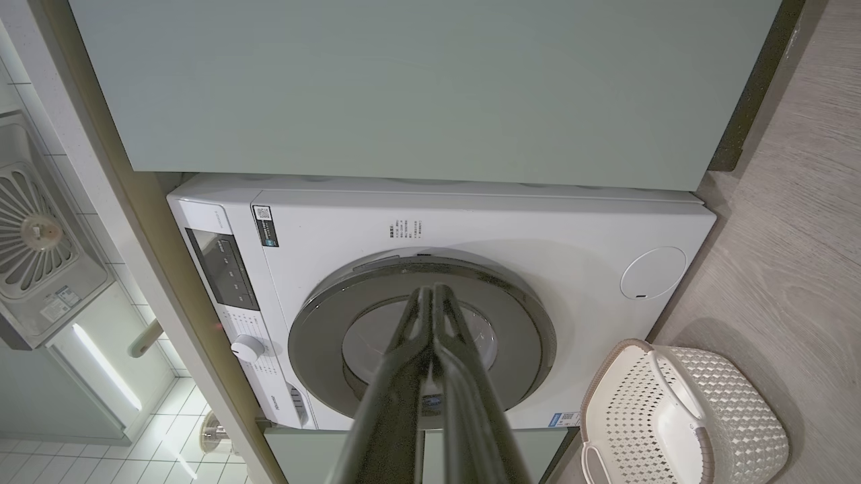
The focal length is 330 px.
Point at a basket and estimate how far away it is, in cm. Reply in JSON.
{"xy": [733, 417], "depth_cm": 38.8}
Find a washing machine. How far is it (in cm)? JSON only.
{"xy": [511, 222], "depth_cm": 47.4}
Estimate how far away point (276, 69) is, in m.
0.36
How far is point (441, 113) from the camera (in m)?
0.40
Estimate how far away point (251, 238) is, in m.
0.49
